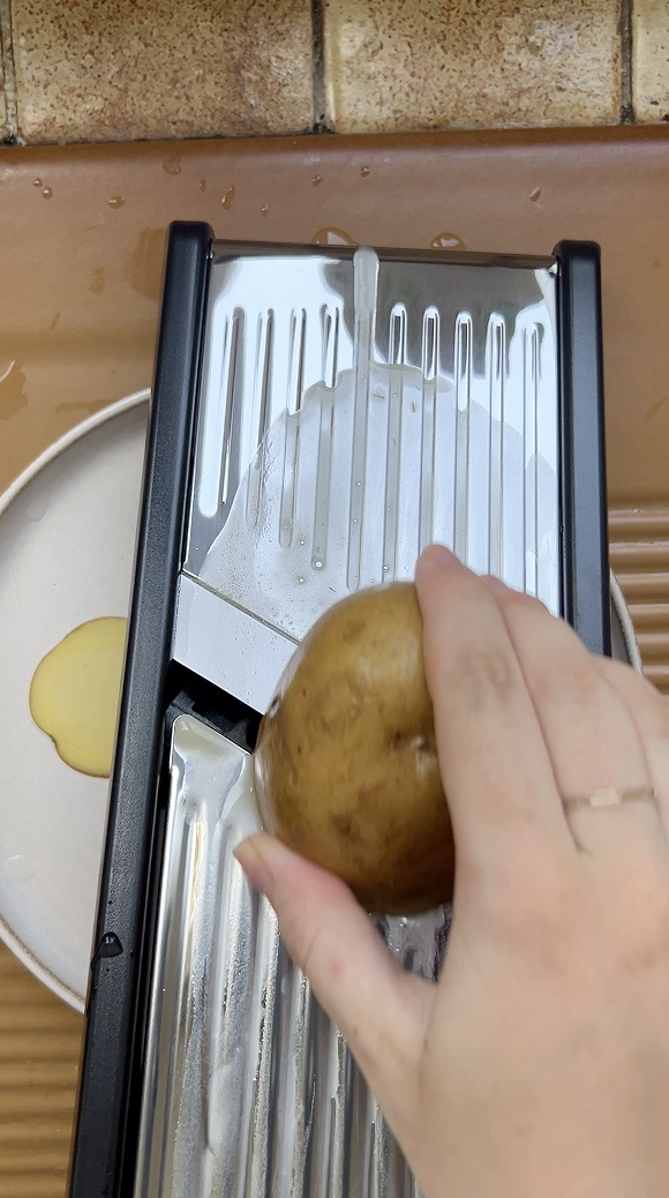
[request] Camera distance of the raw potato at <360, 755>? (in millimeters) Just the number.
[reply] 292
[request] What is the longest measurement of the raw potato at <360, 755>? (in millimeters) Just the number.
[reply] 78
